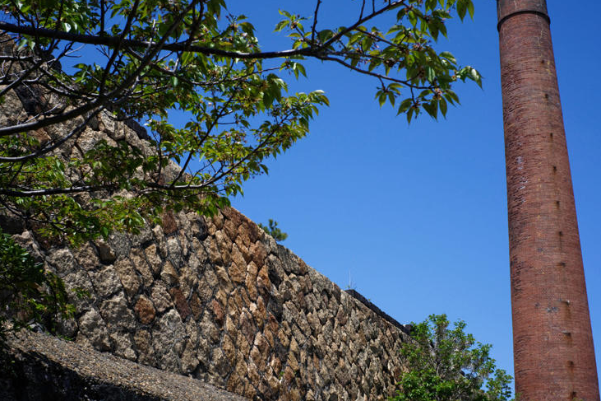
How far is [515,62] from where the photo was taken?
63.3 feet

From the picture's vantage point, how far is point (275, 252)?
964cm

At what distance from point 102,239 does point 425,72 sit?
4.04 meters

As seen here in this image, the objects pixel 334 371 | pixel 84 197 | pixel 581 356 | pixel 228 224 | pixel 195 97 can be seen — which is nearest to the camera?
pixel 195 97

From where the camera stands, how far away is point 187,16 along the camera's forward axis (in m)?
3.45

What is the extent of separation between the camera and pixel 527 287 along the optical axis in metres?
17.2

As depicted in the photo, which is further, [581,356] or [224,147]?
[581,356]

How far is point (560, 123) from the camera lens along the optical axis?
18.6 meters

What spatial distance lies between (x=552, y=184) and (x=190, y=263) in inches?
517

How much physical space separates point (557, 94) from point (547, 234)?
4522 mm

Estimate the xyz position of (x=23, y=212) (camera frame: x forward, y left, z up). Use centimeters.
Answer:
(515, 221, -10)

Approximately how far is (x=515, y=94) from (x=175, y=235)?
14.4 metres

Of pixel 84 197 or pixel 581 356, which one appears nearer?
pixel 84 197

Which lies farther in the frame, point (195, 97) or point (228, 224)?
point (228, 224)

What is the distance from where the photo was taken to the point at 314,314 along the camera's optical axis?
10392 millimetres

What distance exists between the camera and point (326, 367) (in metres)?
10.4

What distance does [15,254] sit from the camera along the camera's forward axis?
3484 mm

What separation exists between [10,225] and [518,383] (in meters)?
15.0

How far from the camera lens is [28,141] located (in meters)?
4.99

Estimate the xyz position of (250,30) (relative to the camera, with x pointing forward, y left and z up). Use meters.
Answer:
(3.64, 0.28, 0.96)

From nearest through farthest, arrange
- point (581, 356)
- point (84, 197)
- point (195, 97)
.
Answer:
point (195, 97), point (84, 197), point (581, 356)

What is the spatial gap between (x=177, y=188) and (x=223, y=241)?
11.8ft

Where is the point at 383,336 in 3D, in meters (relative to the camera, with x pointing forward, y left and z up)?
(13.14, -1.70, -2.77)
